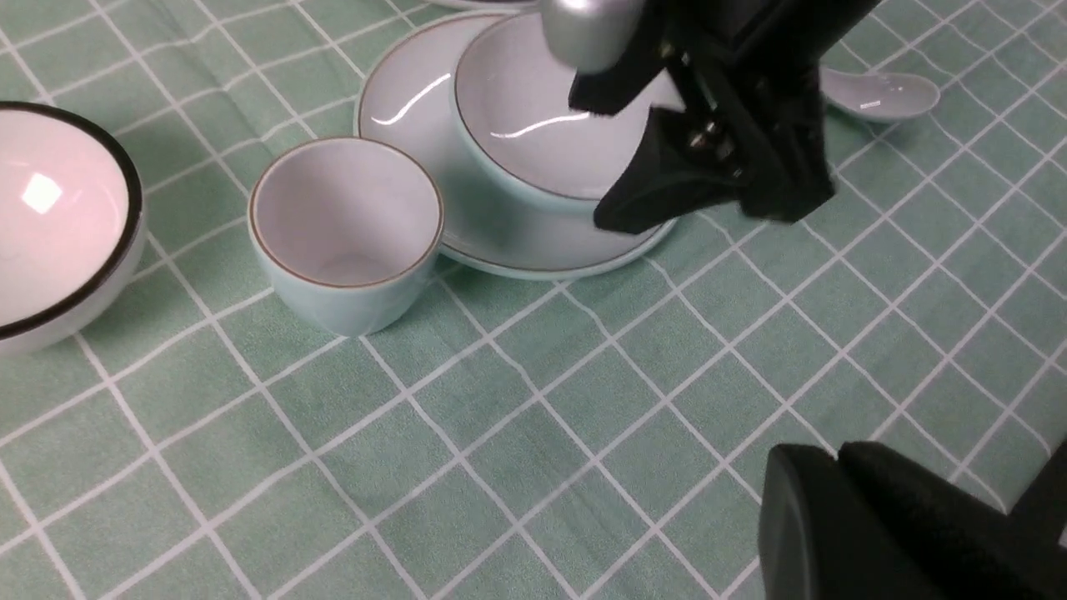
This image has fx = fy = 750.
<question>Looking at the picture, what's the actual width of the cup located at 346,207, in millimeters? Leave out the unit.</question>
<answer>71</answer>
